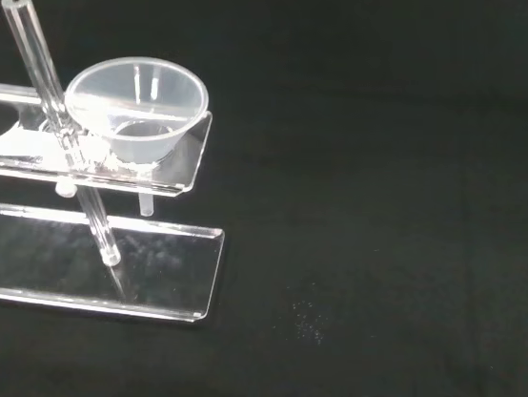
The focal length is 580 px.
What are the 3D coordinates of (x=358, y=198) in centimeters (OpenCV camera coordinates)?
(9.7, 0.0, 60.2)

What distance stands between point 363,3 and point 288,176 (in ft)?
1.097

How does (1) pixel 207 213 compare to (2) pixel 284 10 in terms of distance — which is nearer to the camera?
(1) pixel 207 213

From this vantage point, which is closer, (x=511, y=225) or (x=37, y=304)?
(x=37, y=304)

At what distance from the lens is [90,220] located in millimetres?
493

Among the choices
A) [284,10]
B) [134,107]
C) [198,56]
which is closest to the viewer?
[134,107]

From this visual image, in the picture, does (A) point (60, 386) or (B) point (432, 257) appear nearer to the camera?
(A) point (60, 386)

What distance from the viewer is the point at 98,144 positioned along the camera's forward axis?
402mm

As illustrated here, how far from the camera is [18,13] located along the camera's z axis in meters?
0.336

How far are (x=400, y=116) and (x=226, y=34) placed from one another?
25.7 cm

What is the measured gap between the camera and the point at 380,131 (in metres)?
0.662

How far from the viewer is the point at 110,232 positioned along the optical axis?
52.1cm

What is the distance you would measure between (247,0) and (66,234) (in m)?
0.431

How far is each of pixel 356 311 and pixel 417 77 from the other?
33.6 cm

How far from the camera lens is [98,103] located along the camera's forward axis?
1.316 feet

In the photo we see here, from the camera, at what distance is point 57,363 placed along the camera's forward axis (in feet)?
1.627

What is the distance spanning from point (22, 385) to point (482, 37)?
0.669 metres

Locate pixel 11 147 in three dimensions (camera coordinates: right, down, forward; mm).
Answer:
(-172, -35, 403)

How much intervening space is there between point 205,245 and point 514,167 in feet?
1.124

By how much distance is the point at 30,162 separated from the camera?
0.397m

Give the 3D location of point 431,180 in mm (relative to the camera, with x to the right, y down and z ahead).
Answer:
(178, -19, 617)

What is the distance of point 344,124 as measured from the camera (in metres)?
0.668

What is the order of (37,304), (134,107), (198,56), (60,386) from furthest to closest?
(198,56)
(37,304)
(60,386)
(134,107)
